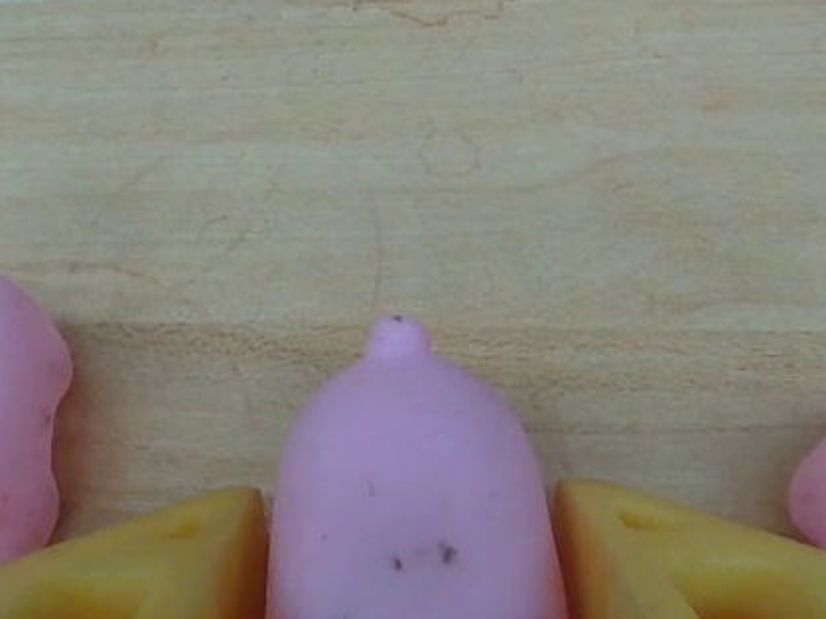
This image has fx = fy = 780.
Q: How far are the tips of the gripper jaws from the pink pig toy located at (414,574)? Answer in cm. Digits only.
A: 1.8
